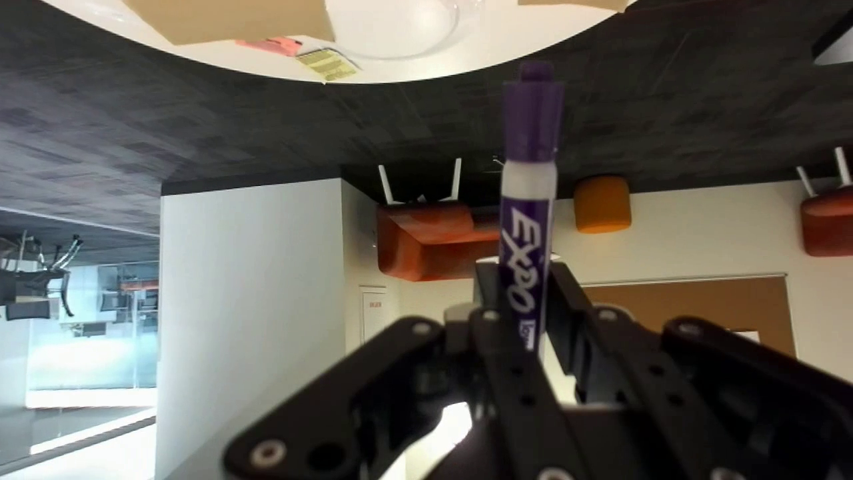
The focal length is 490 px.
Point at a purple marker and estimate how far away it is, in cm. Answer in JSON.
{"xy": [531, 181], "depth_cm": 14.5}
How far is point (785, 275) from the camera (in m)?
4.170
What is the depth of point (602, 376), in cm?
11.3
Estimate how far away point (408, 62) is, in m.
0.569
